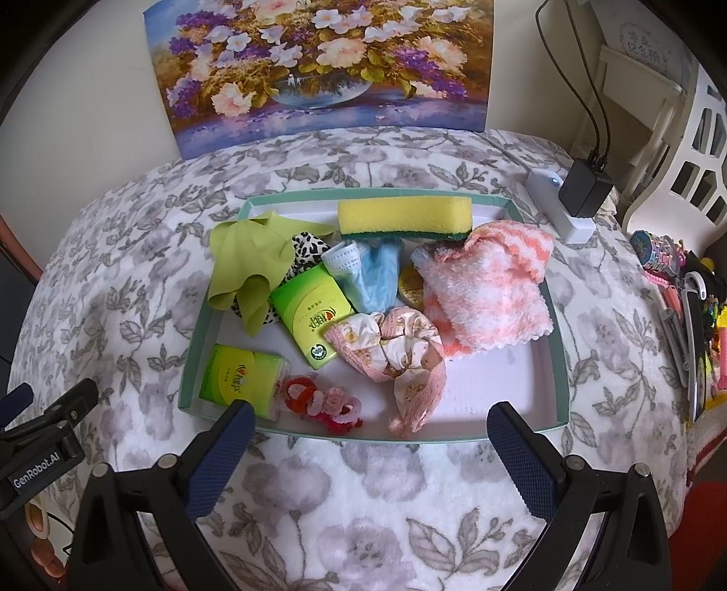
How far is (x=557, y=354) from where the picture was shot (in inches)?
7.20

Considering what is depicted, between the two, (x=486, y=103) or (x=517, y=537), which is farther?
(x=486, y=103)

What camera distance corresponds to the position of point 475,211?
275 mm

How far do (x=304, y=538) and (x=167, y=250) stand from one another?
0.362 meters

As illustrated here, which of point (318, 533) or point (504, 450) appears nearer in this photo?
point (504, 450)

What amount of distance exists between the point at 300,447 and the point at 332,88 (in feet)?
1.627

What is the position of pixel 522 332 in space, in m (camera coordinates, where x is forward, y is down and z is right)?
(0.175, 0.009, 0.108)

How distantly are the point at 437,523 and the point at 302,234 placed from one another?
0.820ft

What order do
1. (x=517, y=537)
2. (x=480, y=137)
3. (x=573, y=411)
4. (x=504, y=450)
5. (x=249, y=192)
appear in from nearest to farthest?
(x=504, y=450)
(x=517, y=537)
(x=573, y=411)
(x=249, y=192)
(x=480, y=137)

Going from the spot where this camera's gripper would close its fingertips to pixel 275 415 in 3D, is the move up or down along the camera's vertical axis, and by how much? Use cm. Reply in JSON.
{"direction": "down", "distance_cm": 3.2}

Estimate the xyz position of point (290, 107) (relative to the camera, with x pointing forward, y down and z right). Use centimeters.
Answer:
(36.2, -36.5, -13.4)

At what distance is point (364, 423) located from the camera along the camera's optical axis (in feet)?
0.628

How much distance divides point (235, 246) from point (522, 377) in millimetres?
250

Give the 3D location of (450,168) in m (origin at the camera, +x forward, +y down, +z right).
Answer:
(0.323, -0.203, 0.110)

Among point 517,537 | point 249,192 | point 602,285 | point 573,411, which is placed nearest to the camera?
point 517,537

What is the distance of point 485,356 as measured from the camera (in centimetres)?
20.9

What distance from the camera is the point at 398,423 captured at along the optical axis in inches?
7.00

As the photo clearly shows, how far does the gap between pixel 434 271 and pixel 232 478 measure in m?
0.218

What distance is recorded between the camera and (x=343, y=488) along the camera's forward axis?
0.172 meters

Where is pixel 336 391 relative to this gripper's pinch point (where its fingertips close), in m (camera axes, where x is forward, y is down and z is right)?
(0.044, 0.009, -0.022)

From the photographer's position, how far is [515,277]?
0.174 m

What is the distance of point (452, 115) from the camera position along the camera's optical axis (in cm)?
36.8

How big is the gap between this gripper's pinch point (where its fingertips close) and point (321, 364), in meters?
0.072

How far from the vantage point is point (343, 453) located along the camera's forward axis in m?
0.184

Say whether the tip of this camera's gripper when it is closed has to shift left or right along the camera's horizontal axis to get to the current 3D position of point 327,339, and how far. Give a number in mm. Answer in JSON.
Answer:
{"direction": "left", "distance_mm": 28}

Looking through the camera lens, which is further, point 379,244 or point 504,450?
point 379,244

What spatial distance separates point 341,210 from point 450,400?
159 millimetres
